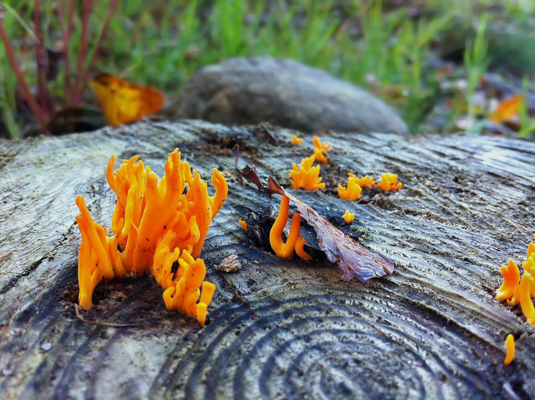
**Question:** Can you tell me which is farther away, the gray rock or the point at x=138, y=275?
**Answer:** The gray rock is more distant.

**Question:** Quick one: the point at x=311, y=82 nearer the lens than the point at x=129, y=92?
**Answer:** No

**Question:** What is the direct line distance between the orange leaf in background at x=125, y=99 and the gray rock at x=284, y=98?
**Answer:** It comes to 13.3 centimetres.

